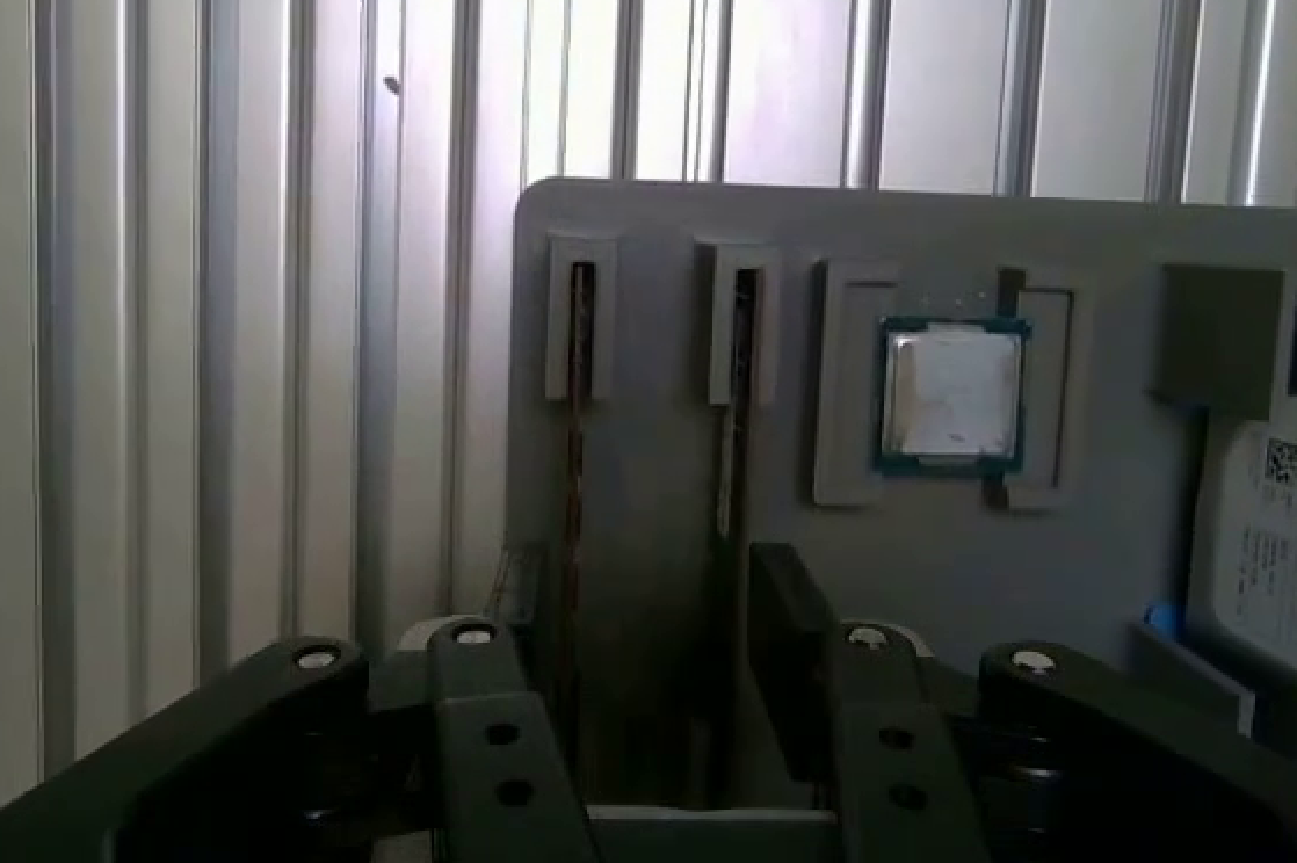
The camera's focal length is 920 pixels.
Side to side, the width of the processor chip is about thirty-four millimetres.
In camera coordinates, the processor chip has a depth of two hundred fourteen millimetres.
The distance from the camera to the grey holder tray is two hundred twenty-three millimetres.
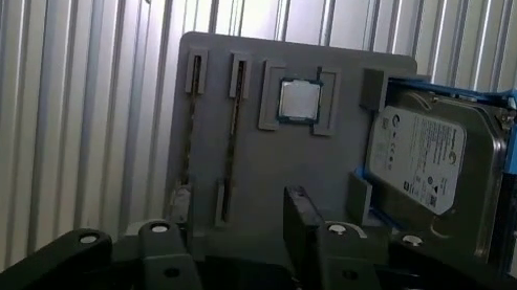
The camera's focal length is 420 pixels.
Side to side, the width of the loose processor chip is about thirty-five millimetres.
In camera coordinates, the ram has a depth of three hundred fifty-three millimetres.
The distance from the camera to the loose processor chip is three hundred forty-five millimetres.
